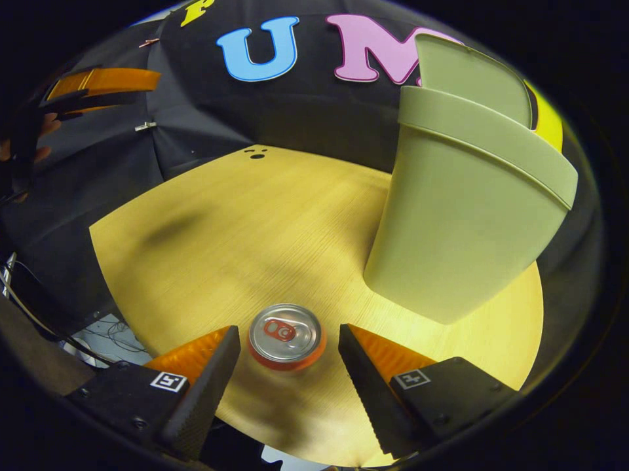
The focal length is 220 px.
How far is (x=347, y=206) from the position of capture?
44.7 centimetres

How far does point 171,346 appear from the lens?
0.180 metres

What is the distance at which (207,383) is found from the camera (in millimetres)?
64

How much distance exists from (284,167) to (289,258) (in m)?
0.385

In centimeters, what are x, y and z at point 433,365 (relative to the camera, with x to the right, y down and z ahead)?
(6.2, 7.0, 7.1)

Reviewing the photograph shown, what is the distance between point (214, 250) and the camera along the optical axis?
1.050 ft

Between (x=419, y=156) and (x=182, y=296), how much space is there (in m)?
0.341

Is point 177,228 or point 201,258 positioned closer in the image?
point 201,258

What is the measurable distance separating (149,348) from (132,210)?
433 millimetres

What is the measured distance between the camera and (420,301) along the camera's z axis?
0.241m

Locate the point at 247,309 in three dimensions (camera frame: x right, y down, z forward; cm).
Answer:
(-8.4, 10.8, 24.5)

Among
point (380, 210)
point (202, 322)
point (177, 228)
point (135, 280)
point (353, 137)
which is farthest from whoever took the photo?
point (353, 137)

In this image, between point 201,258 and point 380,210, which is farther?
point 380,210

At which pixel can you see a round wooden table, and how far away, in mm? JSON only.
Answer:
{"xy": [234, 222], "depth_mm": 383}

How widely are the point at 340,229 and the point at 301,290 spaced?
15.9 centimetres

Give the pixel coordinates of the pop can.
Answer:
(285, 335)

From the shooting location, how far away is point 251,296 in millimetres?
261

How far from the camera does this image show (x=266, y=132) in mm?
674

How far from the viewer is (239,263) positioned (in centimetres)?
30.5

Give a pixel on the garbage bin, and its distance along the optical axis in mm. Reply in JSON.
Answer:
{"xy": [456, 222], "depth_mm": 166}
